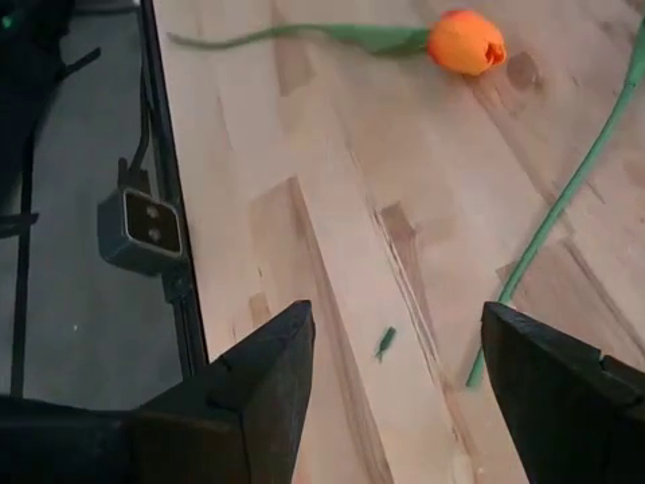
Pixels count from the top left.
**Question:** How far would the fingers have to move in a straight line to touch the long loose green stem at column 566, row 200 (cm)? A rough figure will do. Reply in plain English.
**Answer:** Straight-line range from the fingertips to the long loose green stem at column 566, row 200: 16 centimeters.

